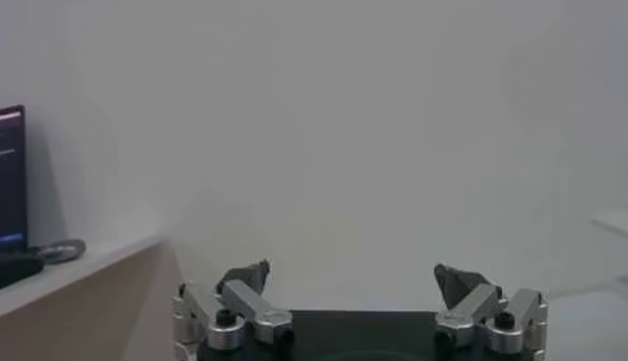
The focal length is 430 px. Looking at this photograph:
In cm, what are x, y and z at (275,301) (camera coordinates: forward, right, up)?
(71.7, -6.3, -20.2)

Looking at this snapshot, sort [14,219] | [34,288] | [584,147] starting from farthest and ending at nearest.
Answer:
[14,219] → [584,147] → [34,288]

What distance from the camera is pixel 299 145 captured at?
2.233ft

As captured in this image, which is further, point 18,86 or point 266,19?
point 18,86

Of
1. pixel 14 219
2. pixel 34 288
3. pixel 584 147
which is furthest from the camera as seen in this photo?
pixel 14 219

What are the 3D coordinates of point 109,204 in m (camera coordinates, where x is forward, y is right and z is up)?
(0.756, -0.355, -0.042)

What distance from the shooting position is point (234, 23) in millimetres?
681

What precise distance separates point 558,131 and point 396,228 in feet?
0.93

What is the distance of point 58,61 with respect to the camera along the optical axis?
29.35 inches

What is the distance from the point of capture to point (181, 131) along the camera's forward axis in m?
0.72

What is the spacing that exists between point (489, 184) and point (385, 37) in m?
0.28

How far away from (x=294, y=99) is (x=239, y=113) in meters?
0.09

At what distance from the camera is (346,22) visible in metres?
0.65

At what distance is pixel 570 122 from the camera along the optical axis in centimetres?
60.6

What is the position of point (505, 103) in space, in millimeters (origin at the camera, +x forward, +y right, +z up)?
(619, 288, 116)

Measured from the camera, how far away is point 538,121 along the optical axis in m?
0.61

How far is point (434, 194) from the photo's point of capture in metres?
0.65

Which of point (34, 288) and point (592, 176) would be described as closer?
point (34, 288)

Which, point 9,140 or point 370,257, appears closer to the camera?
point 370,257

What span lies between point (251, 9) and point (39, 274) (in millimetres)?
474

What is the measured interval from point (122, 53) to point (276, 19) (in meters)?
0.27

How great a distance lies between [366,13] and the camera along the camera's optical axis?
643 mm

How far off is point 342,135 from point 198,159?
0.802 feet
